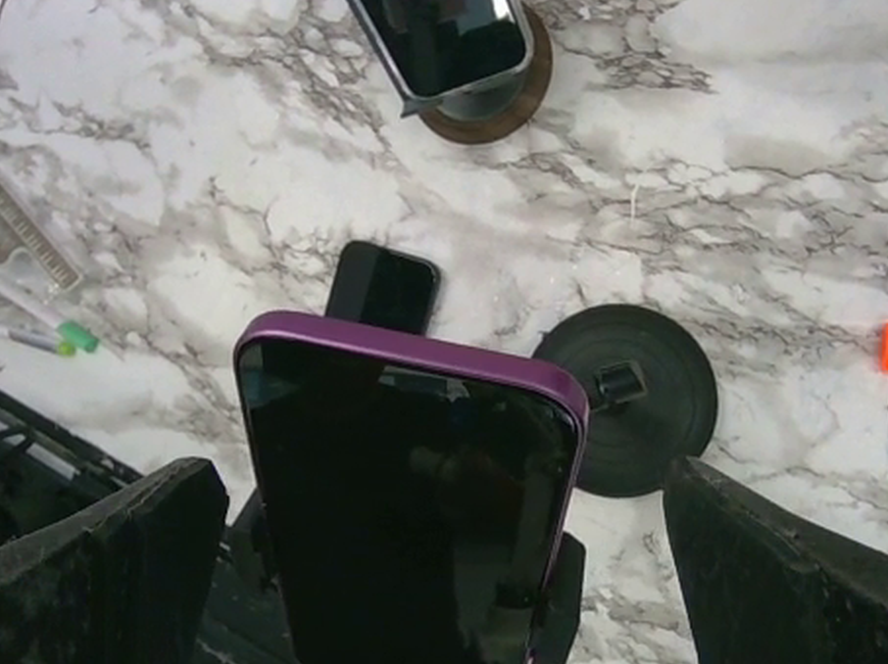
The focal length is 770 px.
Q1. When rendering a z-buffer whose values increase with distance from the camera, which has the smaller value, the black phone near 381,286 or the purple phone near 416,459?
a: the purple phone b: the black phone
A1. a

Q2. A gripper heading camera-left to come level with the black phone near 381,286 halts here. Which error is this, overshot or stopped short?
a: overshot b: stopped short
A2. b

